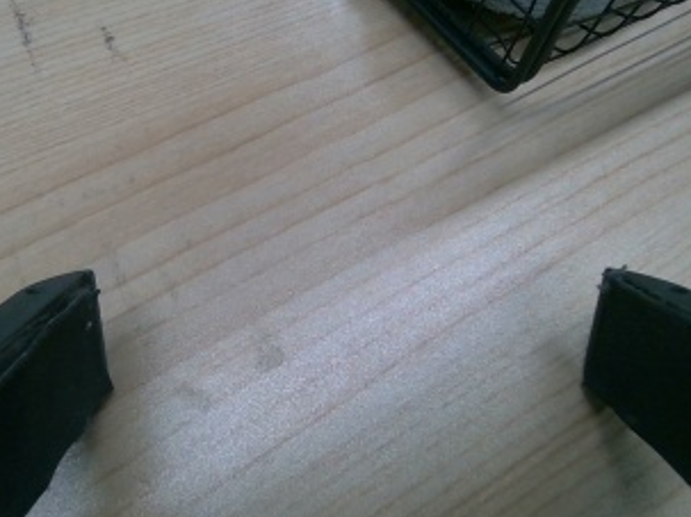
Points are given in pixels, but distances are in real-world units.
line length point (210,108) to point (128,356):
6.7 centimetres.
sensor-to-point (128,356) distance:
9.6 centimetres.
camera-to-point (210,108) distance:
12.6 centimetres.
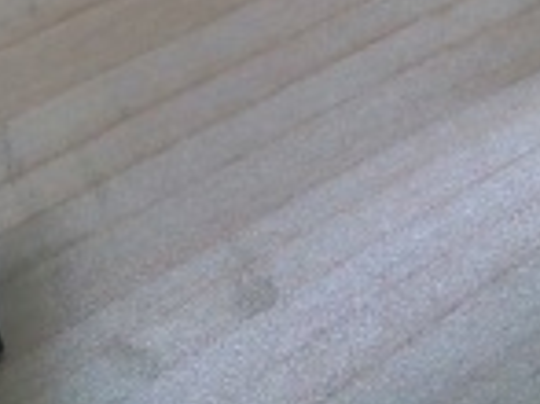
line length point (45,78) to point (53,207):
2.0 centimetres.
sensor-to-point (527,354) distance:
9.8 centimetres.
camera-to-point (45,78) distance:
11.4 centimetres.
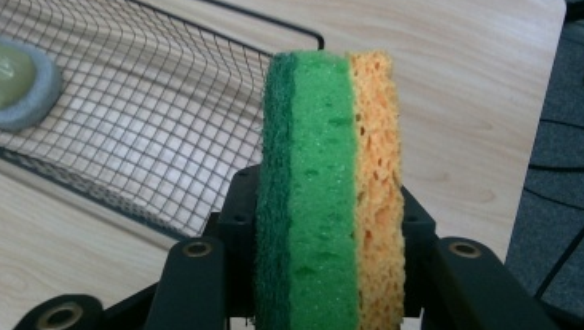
line length point (581,26) to point (157,80):
136.5 centimetres.
sensor-to-point (157,80) distance:
32.5 centimetres.
camera-to-point (501,117) distance:
32.2 centimetres.
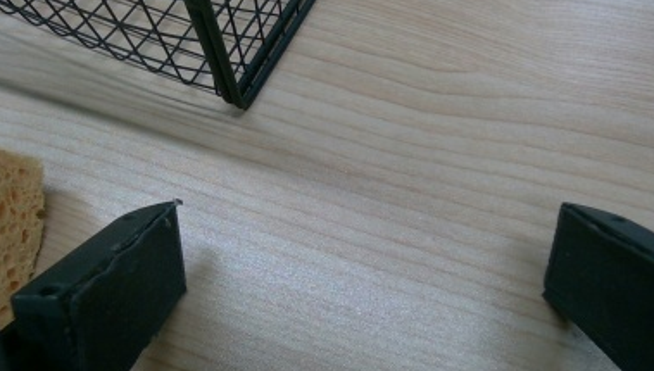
line length point (490,176) to point (130,104):
11.6 centimetres.
sensor-to-point (85,213) distance:
10.6 centimetres.
camera-to-point (361,354) distance:
8.7 centimetres.
